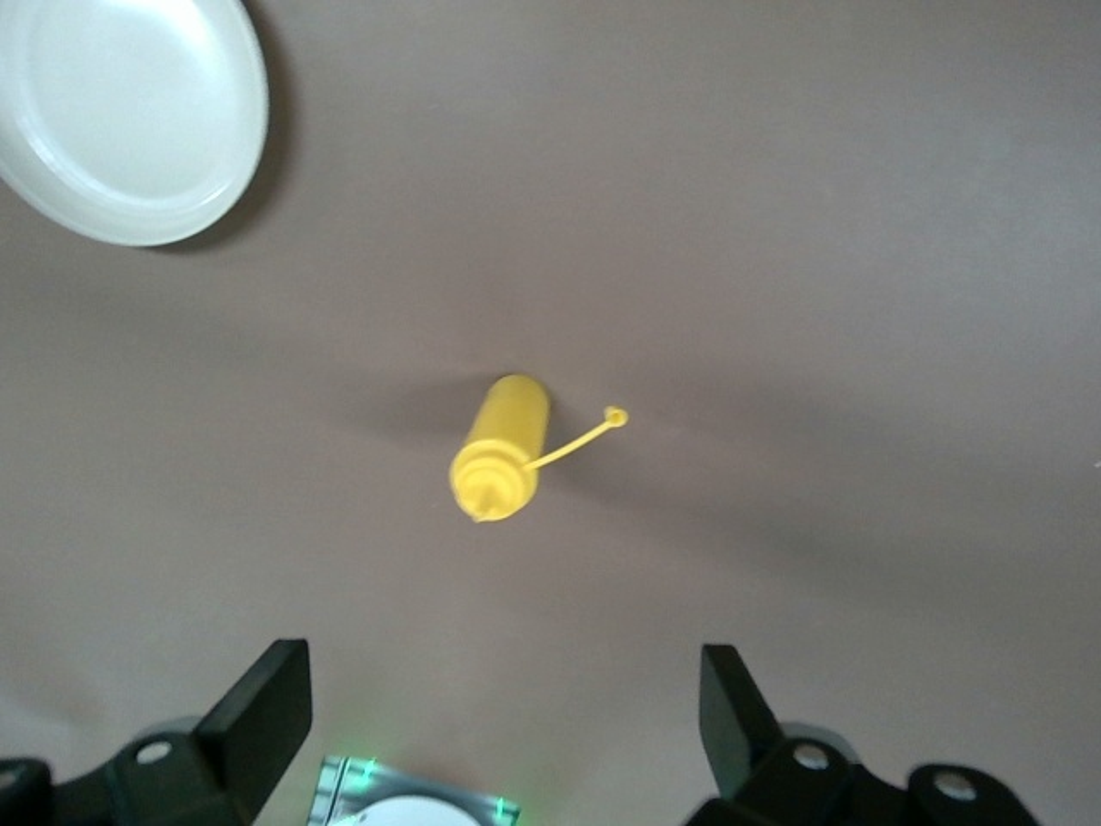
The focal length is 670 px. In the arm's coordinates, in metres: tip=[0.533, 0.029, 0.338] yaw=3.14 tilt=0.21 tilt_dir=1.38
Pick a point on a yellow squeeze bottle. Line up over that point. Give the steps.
Yellow squeeze bottle: pixel (498, 451)
Spot straight below the gripper: (554, 349)
Error right in the image ≈ -0.027 m
Error up in the image ≈ -0.027 m
Image right, in the arm's axes = (cos(yaw), sin(yaw)) = (cos(3.14), sin(3.14)) = (-1.000, 0.002)
Image up, in the arm's axes = (-sin(yaw), cos(yaw)) = (-0.002, -1.000)
Move = error right · image right + error up · image up = -0.027 · (-1.000, 0.002) + (-0.027) · (-0.002, -1.000) = (0.027, 0.027) m
Target = tip + move = (0.533, 0.029) + (0.027, 0.027) = (0.560, 0.056) m
Length of the move = √(0.027² + 0.027²) = 0.038 m
Lined up before the move (within 0.02 m)? 0.038 ≥ 0.02, so no
